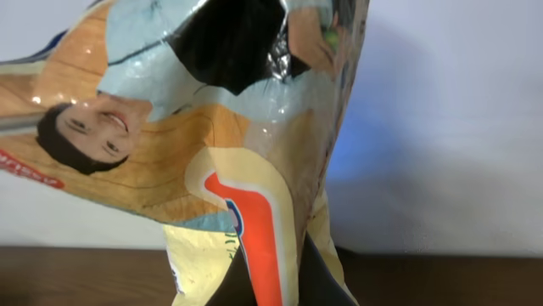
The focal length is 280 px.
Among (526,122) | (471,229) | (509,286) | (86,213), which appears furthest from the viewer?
(86,213)

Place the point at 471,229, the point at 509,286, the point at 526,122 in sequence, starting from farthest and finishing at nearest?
1. the point at 471,229
2. the point at 509,286
3. the point at 526,122

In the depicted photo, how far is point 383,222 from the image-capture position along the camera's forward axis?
0.968 feet

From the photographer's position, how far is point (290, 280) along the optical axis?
0.062m

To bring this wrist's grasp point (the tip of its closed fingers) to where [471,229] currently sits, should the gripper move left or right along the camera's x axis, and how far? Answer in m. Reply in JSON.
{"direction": "right", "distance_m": 0.202}

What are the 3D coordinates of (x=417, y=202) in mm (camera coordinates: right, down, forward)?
(148, 51, 274)

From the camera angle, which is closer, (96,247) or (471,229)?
(471,229)

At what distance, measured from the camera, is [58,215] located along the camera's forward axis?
443 mm

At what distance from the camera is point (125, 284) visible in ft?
1.222

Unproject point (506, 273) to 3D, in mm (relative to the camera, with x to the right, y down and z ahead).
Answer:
(219, 112, 251)

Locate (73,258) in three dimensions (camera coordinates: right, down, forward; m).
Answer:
(-0.319, 0.174, 0.444)

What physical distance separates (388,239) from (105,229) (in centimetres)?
40.3

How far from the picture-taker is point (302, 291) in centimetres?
6.2

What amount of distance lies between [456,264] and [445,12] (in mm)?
232

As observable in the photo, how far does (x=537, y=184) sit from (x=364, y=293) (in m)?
0.182

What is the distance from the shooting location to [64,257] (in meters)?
0.455

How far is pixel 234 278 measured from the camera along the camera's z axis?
6.4 centimetres

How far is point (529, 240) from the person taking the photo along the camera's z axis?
26.1 centimetres

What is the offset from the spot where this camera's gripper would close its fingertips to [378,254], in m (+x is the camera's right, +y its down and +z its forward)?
(0.121, 0.078, 0.207)

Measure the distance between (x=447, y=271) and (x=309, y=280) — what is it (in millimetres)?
277

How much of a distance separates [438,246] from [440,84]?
174 mm

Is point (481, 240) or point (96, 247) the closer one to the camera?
point (481, 240)

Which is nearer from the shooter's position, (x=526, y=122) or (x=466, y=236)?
(x=526, y=122)

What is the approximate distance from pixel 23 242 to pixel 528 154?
0.752m

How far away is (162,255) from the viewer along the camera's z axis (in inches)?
15.38

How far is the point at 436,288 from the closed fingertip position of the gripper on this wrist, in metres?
0.248

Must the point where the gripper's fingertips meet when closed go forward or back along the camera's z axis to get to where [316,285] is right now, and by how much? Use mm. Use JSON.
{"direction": "back", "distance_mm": 35}
